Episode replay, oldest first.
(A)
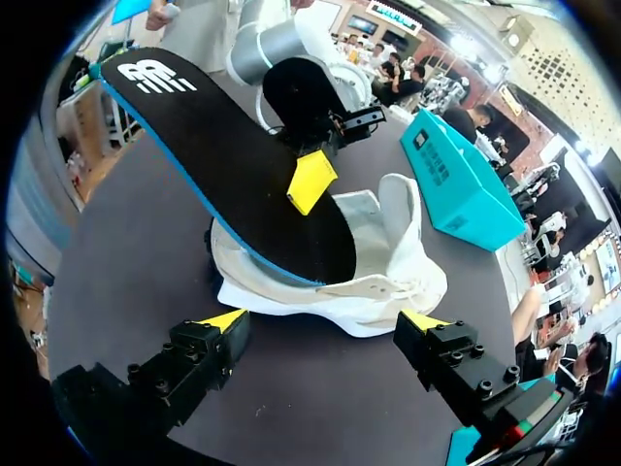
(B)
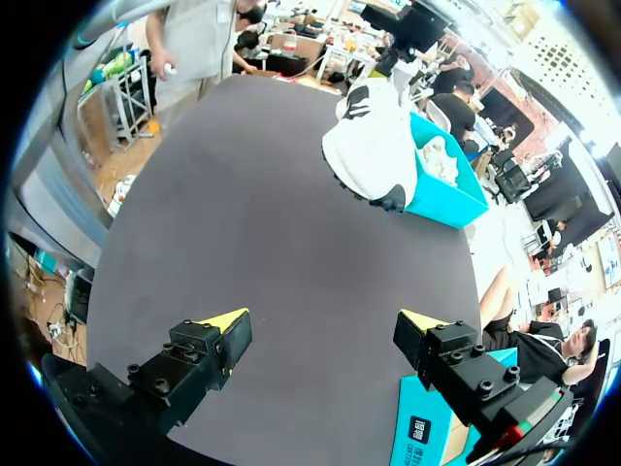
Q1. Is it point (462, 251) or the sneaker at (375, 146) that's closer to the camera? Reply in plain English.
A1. Pretty sure it's the sneaker at (375, 146).

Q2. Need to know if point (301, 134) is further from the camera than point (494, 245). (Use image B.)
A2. no

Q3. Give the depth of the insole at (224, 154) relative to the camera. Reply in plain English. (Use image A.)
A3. 8.5 centimeters from the camera.

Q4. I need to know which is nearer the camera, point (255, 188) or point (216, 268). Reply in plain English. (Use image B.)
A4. That's point (216, 268).

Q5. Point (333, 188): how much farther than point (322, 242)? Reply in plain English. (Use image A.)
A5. Roughly 18.9 centimeters farther from the camera.

